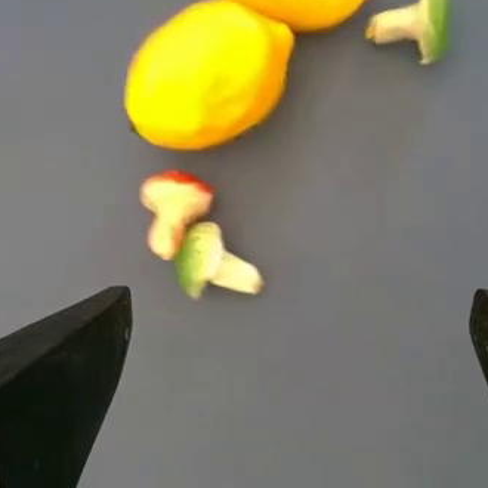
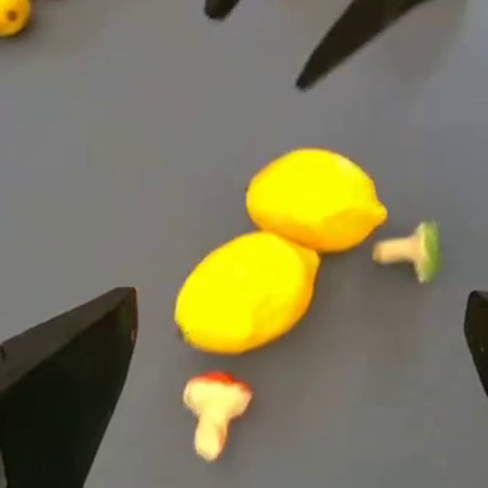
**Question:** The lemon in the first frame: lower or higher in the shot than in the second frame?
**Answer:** Higher

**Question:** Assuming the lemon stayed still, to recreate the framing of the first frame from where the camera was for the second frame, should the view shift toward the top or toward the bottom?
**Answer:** Toward the bottom

